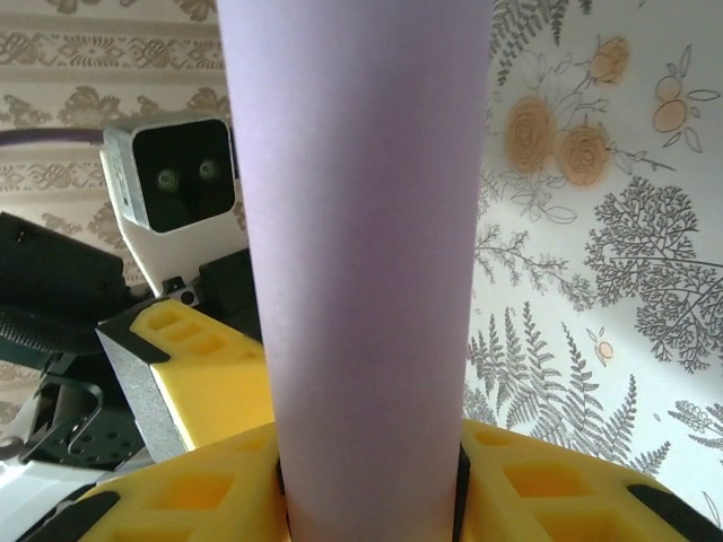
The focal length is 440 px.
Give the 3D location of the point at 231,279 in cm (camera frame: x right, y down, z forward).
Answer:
(-5.9, 0.4, 19.5)

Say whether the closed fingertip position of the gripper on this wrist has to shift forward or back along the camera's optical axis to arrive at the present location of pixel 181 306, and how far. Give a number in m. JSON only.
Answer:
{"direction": "forward", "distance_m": 0.059}

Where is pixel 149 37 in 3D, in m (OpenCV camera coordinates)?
(-0.251, -0.271, 0.508)

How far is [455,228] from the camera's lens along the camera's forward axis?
0.184ft

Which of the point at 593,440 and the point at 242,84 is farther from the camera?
the point at 593,440

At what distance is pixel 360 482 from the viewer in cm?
6.4

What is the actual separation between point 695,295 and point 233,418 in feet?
0.544

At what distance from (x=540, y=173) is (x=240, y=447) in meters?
0.208

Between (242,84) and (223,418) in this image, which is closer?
(242,84)

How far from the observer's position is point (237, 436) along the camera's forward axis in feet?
0.264

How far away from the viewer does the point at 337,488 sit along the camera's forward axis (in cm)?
6.6

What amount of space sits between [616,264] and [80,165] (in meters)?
0.598

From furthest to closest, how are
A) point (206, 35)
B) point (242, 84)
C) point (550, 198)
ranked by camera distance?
1. point (206, 35)
2. point (550, 198)
3. point (242, 84)

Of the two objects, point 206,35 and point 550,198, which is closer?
point 550,198

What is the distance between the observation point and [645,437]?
188 millimetres

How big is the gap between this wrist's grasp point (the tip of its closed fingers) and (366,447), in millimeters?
33

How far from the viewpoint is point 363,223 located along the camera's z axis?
0.052 m

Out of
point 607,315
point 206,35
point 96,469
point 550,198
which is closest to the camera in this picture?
point 607,315

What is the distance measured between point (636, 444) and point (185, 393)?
0.620 ft

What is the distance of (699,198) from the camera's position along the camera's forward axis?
0.155m

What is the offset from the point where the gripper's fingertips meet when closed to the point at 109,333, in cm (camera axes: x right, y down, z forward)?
(-8.2, -1.6, 4.4)

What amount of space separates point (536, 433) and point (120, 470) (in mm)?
253

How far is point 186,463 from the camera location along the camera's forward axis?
7.1 centimetres

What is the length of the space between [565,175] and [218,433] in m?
0.189

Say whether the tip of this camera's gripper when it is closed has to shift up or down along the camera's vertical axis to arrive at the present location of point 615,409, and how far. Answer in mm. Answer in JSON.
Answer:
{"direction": "down", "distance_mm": 28}

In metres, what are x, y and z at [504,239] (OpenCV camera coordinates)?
(0.084, -0.018, 0.265)

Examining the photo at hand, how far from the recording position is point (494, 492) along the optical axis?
0.061 meters
